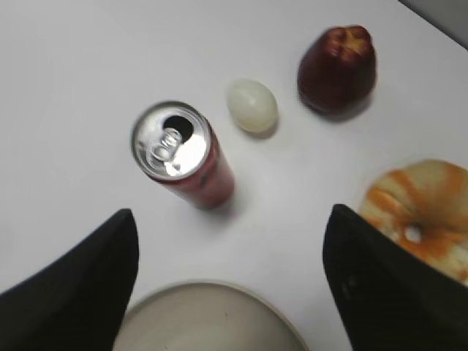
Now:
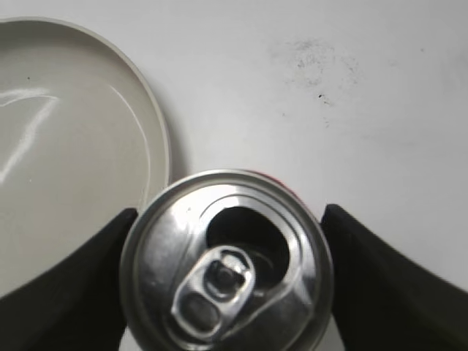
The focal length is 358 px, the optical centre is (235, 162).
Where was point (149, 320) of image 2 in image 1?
moved
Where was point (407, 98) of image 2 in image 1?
out of view
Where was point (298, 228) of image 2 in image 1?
moved
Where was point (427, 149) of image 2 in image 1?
out of view
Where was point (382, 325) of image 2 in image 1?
on the gripper
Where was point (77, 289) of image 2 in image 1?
on the gripper
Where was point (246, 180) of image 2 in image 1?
moved
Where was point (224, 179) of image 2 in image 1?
moved
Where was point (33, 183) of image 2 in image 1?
out of view
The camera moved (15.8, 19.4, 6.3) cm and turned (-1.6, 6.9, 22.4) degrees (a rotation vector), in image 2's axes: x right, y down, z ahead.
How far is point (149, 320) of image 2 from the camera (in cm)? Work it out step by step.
Match in image 1: it moved, so can't triangulate
Estimated depth ≈ 8.5 cm
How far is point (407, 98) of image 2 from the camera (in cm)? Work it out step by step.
Match in image 1: out of view, so can't triangulate
Estimated depth ≈ 23.2 cm
